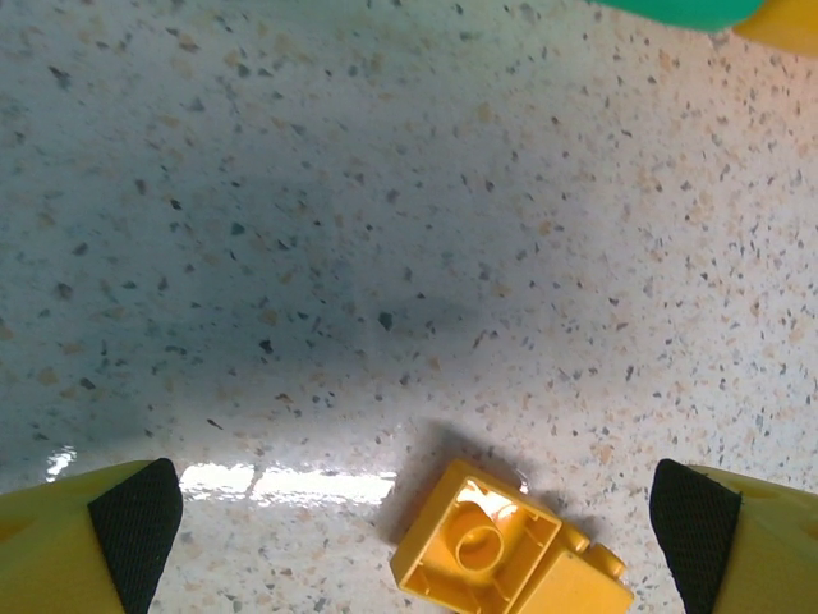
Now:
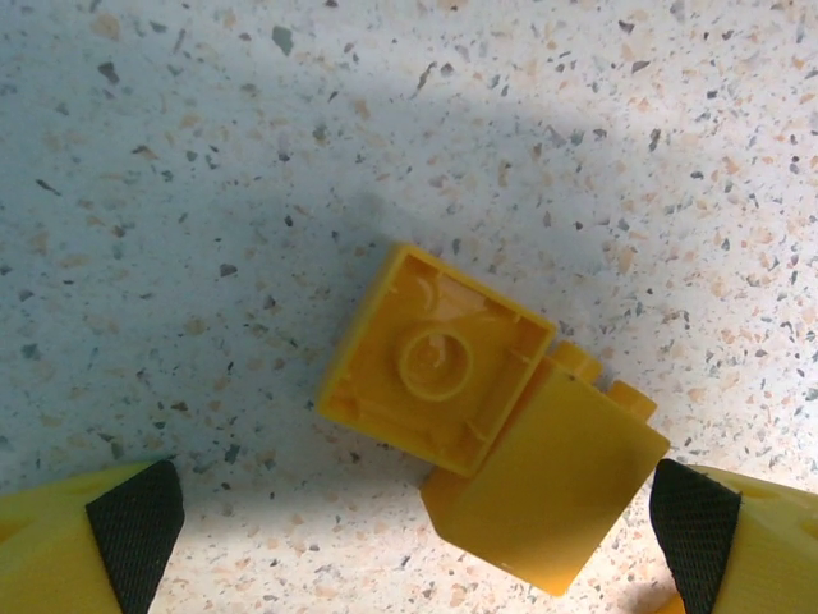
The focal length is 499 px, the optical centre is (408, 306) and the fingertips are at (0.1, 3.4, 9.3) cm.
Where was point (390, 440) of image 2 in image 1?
[444, 604]
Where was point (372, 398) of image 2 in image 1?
[434, 577]
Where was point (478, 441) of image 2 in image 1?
[504, 602]
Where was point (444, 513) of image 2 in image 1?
out of view
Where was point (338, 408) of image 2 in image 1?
[411, 586]
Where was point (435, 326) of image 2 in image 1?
[480, 525]
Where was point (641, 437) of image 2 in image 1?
[614, 593]
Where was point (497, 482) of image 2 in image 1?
out of view
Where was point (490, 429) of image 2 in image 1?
[512, 592]
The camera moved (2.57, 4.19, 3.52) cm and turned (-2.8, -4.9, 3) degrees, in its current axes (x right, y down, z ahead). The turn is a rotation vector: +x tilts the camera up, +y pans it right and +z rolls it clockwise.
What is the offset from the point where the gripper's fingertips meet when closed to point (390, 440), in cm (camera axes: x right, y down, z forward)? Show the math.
Match in image 1: (444, 604)
Lens distortion: small
With the camera's turn undone = (444, 604) rotated by (2.8, 4.9, -3) degrees = (500, 572)
Disparity in y = 572 − 440 = 132 px
Pixels from centre = 572 − 306 = 266 px
Depth = (focal length × move down − pixels from centre × move ahead) / disparity = (499 × 4.19 − 266 × 3.52) / 132 = (2090.81 − 936.32) / 132 = 1154.49 / 132 = 8.7 cm
Right of the camera = (x − centre x) × depth / focal length = (390 − 408) × 8.7 / 499 = -0.3 cm
Down from the camera = (y − centre y) × depth / focal length = (440 − 306) × 8.7 / 499 = 2.3 cm
Offset = (right, down, depth) − fingertips = (-0.3, 2.3, 8.7) − (0.1, 3.4, 9.3) = (-0.4, -1.1, -0.6) cm
Between the fingers? maybe
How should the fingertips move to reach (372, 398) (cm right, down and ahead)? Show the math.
Match in image 1: (434, 577)
Lens distortion: small
With the camera's turn undone = (434, 577) rotated by (2.8, 4.9, -3) degrees = (489, 546)
Disparity in y = 546 − 398 = 148 px
Pixels from centre = 546 − 306 = 240 px
Depth = (focal length × move down − pixels from centre × move ahead) / disparity = (499 × 4.19 − 240 × 3.52) / 148 = (2090.81 − 844.8) / 148 = 1246.01 / 148 = 8.4 cm
Right of the camera = (x − centre x) × depth / focal length = (372 − 408) × 8.4 / 499 = -0.6 cm
Down from the camera = (y − centre y) × depth / focal length = (398 − 306) × 8.4 / 499 = 1.5 cm
Offset = (right, down, depth) − fingertips = (-0.6, 1.5, 8.4) − (0.1, 3.4, 9.3) = (-0.7, -1.9, -0.9) cm
Between the fingers? no
